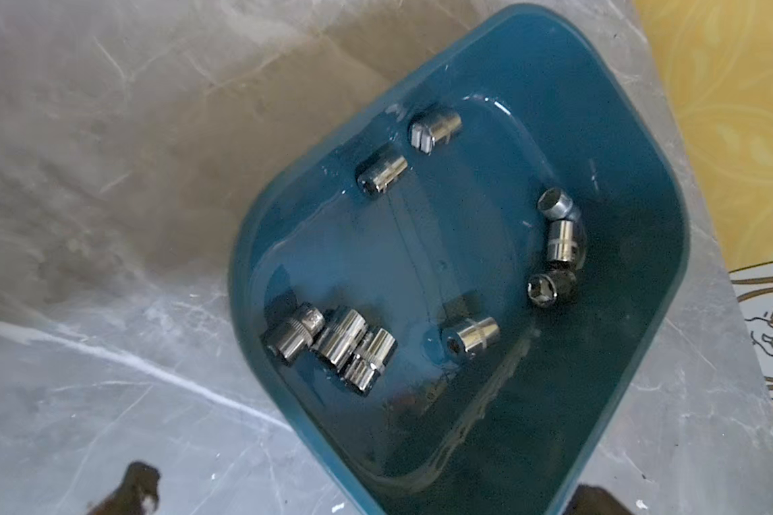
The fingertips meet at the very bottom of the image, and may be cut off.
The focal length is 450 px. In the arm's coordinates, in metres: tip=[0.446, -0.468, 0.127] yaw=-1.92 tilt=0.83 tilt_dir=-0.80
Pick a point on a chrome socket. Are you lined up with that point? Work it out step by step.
Chrome socket: pixel (374, 350)
Spot straight below the gripper: (239, 446)
Offset right in the image ≈ 0.063 m
Offset up in the image ≈ 0.039 m
Image right, in the arm's axes = (cos(yaw), sin(yaw)) = (cos(-1.92), sin(-1.92)) = (-0.342, -0.940)
Image up, in the arm's axes = (-sin(yaw), cos(yaw)) = (0.940, -0.342)
Move = offset right * image right + offset up * image up = 0.063 * (-0.342, -0.940) + 0.039 * (0.940, -0.342) = (0.015, -0.073) m
New position = tip + move = (0.446, -0.468) + (0.015, -0.073) = (0.461, -0.541) m
Length of the move = sqrt(0.015^2 + (-0.073)^2) = 0.075 m
Lined up (within 0.02 m)? 0.075 >= 0.02, so no
